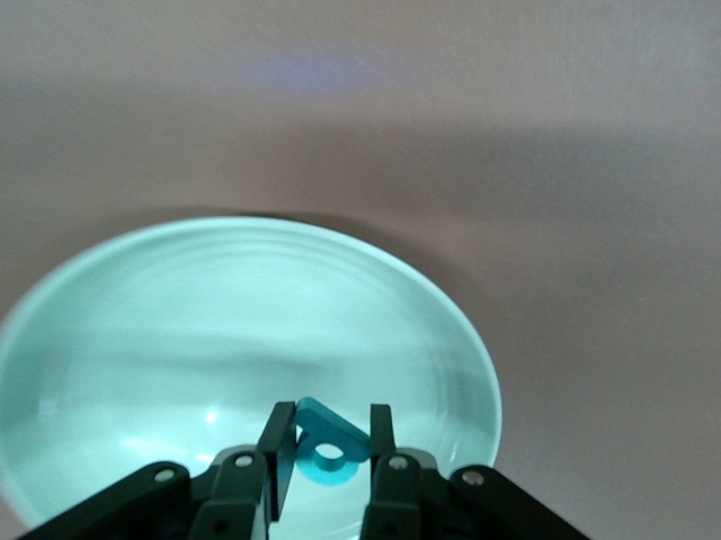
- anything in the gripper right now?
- Yes, a small blue piece with a round hole is between the fingers.
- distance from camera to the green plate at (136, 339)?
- 6.8 in.
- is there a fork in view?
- No, there's no fork in view.
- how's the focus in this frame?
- Soft, a bit blurry
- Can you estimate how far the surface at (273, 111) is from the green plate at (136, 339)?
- 4.1 in.
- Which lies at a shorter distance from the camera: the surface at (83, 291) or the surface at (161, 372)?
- The surface at (83, 291).
